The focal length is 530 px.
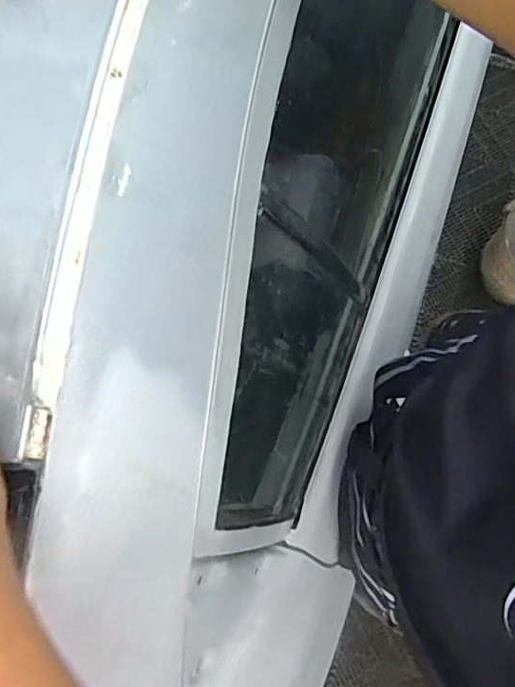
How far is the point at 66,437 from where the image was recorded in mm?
364

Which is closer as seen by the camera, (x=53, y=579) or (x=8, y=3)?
(x=8, y=3)

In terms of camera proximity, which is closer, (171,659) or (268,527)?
(171,659)

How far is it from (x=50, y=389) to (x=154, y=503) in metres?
0.120

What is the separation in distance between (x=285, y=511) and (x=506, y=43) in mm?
499

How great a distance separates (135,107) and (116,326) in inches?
5.64

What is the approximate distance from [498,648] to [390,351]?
53.1cm

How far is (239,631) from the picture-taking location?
58.3 cm

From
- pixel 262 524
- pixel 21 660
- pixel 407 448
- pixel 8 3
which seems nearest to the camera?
pixel 21 660

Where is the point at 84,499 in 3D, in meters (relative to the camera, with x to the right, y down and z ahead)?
(-0.115, 0.103, 0.383)

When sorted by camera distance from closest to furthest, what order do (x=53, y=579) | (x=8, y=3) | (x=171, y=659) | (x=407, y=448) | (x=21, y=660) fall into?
(x=21, y=660), (x=8, y=3), (x=53, y=579), (x=407, y=448), (x=171, y=659)

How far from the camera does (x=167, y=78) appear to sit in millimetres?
342

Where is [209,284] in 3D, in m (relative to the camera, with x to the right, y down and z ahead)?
(-0.034, -0.044, 0.389)

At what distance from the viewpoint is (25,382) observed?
1.206ft

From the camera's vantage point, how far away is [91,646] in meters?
0.428

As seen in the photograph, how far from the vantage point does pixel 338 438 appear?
73.3 cm

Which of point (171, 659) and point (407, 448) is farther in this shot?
point (171, 659)

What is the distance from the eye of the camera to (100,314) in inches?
14.12

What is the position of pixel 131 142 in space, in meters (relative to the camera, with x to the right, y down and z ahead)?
(-0.081, -0.132, 0.342)

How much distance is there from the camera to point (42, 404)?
0.375m

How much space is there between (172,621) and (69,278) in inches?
12.34

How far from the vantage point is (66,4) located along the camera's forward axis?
0.333m

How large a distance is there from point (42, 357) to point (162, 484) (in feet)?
0.429
